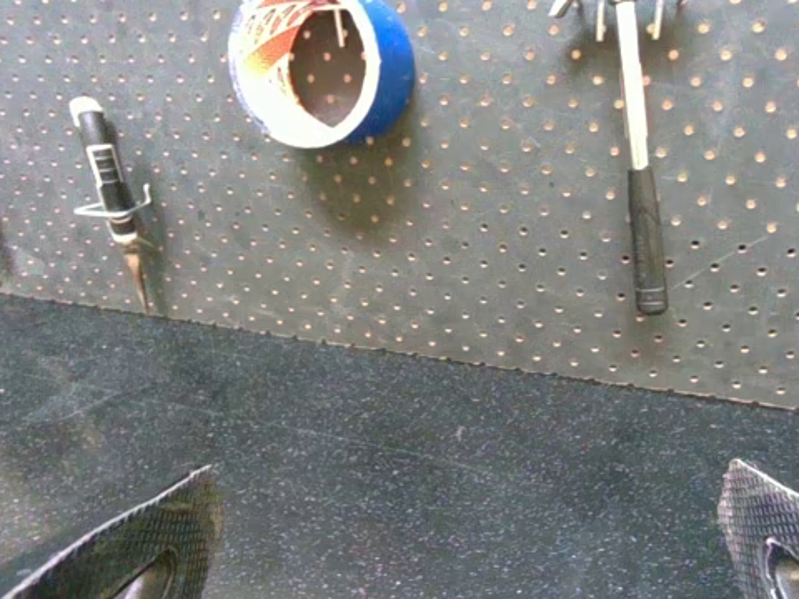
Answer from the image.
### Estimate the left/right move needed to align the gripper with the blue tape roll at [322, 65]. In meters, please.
left 0.099 meters

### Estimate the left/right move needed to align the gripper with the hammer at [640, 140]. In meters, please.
right 0.088 meters

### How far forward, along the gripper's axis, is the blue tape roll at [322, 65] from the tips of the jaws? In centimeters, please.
29.3 centimeters

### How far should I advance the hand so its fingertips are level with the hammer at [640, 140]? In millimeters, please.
235 millimeters

